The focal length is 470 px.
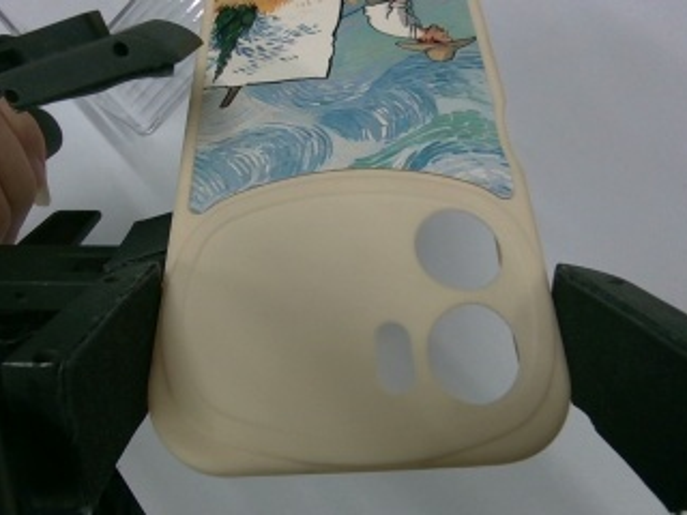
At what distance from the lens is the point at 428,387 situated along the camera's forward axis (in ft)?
0.259

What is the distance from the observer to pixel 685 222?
228 millimetres

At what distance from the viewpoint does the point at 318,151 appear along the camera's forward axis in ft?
0.300

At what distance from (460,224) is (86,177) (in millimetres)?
247

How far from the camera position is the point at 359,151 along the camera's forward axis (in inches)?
3.60

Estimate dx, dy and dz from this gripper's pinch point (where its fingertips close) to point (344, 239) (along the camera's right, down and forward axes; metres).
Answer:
(-0.001, -0.010, -0.029)

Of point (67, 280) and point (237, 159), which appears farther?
point (67, 280)

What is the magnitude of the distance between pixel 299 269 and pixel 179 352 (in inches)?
1.01

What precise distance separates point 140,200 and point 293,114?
23.2 cm

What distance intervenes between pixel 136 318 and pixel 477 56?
0.089 m

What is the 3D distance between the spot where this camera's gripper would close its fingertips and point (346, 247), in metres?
0.030

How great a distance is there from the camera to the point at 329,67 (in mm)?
101

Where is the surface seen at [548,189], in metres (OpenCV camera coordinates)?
(0.103, -0.034, 0.243)

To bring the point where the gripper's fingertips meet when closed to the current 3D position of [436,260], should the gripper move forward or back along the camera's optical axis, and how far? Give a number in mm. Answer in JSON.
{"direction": "forward", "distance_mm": 136}

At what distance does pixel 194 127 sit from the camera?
9.7 centimetres

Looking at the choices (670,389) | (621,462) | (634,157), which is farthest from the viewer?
(634,157)

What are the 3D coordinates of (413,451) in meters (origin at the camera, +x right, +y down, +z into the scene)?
(0.011, 0.032, 0.078)

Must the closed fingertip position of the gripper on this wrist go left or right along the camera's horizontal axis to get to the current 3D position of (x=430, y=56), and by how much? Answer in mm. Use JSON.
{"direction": "right", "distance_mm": 18}

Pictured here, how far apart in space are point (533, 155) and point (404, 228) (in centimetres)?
19.1

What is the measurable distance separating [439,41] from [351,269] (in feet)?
0.195

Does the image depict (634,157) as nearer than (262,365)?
No

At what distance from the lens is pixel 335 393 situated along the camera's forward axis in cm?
7.8

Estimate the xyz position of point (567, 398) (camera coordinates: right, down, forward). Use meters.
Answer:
(0.040, 0.025, 0.087)

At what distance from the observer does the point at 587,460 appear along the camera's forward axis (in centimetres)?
21.8

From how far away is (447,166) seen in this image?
9.1 centimetres

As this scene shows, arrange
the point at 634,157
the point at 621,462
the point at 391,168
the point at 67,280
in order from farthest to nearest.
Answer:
the point at 634,157 > the point at 621,462 > the point at 67,280 > the point at 391,168
